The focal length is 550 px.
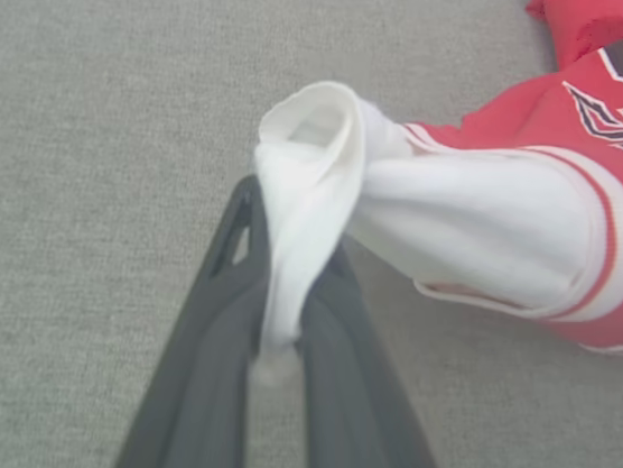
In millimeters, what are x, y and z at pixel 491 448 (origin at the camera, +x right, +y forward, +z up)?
(68, 223, -81)

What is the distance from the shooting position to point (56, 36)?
0.28 m

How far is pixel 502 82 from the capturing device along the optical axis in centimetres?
32.3

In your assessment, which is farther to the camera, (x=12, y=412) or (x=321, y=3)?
(x=321, y=3)

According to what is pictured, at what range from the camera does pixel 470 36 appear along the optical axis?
0.35m

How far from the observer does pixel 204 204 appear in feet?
0.80

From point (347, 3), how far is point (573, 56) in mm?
143

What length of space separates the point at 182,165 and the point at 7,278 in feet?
0.28

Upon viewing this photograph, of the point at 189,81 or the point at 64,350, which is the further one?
the point at 189,81

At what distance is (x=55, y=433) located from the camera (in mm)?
194

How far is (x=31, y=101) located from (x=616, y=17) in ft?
1.07

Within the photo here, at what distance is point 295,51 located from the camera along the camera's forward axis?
305 millimetres

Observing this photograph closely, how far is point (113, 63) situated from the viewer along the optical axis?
0.27 meters

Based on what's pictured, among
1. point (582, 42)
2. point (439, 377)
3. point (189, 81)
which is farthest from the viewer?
point (582, 42)

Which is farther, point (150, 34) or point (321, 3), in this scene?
point (321, 3)

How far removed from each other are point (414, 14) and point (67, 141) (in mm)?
233

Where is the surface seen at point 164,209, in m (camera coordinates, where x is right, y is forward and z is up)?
(-0.065, 0.238, 0.011)

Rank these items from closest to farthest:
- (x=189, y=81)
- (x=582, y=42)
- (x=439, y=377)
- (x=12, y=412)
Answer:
(x=12, y=412)
(x=439, y=377)
(x=189, y=81)
(x=582, y=42)

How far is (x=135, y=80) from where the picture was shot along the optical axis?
0.888 ft

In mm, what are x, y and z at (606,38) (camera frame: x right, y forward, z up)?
(177, 317, 116)

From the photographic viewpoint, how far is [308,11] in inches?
12.92

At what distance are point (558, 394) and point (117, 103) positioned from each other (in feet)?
0.78

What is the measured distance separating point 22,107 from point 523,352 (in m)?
0.25
